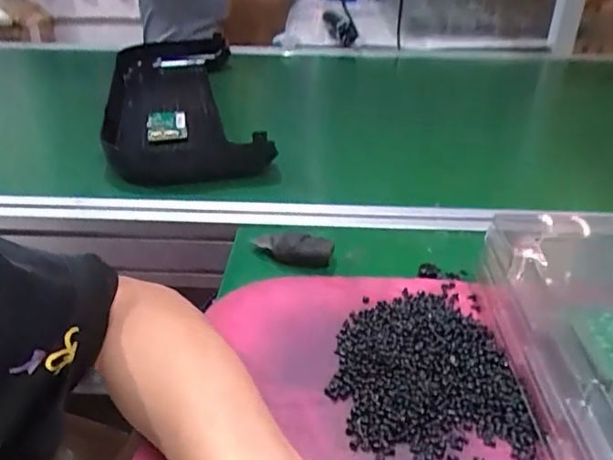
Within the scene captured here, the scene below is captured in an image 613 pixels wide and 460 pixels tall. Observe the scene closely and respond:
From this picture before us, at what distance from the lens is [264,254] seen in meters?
0.468

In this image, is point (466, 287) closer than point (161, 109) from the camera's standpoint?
Yes

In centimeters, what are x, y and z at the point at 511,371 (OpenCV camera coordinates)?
(12.5, 8.7, 33.1)

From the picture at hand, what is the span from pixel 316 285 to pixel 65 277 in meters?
0.184

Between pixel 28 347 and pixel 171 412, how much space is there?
0.321 ft

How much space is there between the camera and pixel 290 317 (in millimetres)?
390

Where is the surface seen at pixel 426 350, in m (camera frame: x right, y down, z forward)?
(0.076, 0.077, 0.343)

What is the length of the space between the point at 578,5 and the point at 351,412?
2.439 feet

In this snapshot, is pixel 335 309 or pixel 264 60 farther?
pixel 264 60

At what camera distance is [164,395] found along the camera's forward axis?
263 millimetres

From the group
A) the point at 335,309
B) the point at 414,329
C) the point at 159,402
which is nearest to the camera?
the point at 159,402

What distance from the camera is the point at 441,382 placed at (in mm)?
328

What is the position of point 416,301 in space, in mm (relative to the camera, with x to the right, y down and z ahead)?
(80, 52, 392)

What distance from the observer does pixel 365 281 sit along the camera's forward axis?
421 mm

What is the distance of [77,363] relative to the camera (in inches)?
12.29

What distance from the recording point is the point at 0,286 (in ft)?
0.924

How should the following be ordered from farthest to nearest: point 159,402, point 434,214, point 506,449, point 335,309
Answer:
point 434,214, point 335,309, point 506,449, point 159,402

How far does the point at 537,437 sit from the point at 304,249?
0.220m

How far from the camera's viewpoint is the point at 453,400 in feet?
1.057

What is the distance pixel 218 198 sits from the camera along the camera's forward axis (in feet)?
1.871

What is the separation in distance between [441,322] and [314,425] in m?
0.112

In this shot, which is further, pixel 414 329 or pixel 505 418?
pixel 414 329

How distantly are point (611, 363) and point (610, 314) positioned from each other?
2.02 inches
